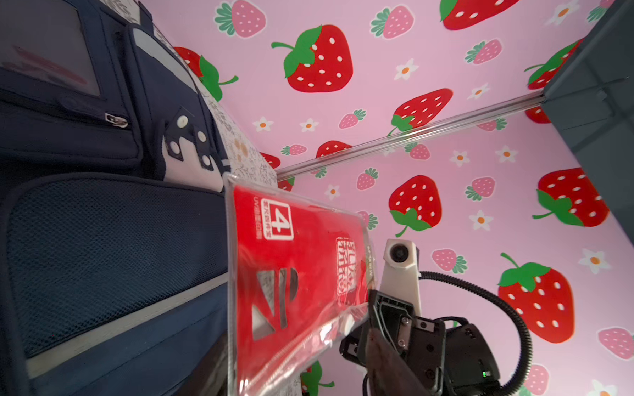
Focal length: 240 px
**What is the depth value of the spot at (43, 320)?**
116 millimetres

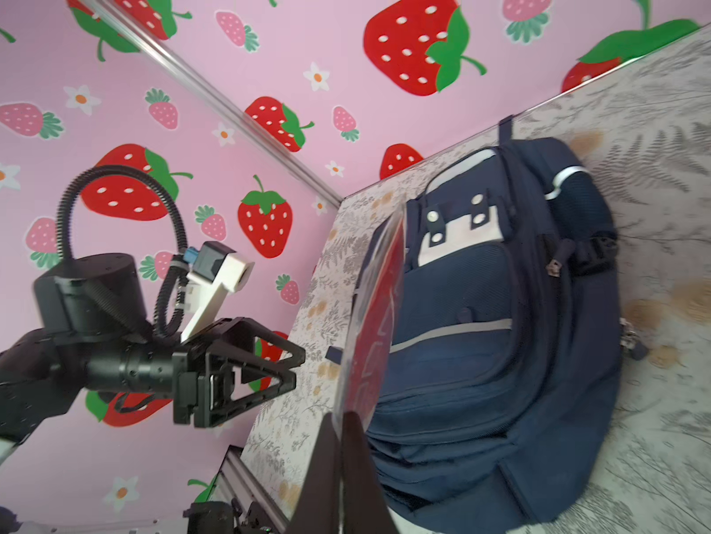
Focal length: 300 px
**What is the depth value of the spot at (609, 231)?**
294 millimetres

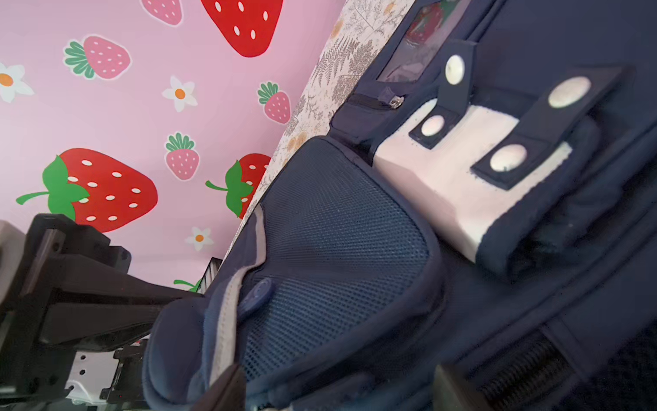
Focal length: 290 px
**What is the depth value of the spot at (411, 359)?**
108 millimetres

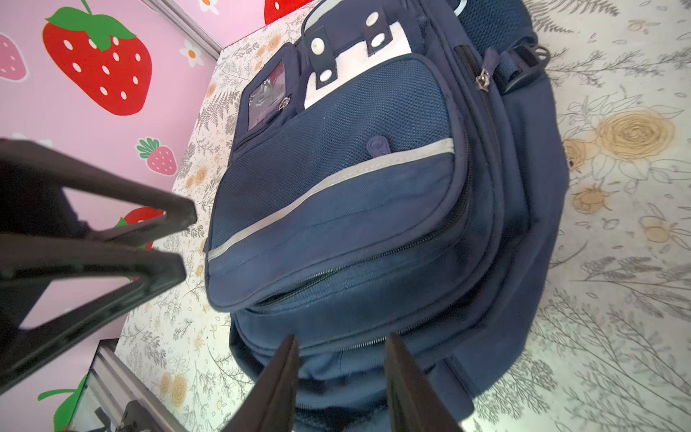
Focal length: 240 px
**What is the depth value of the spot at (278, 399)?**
68 millimetres

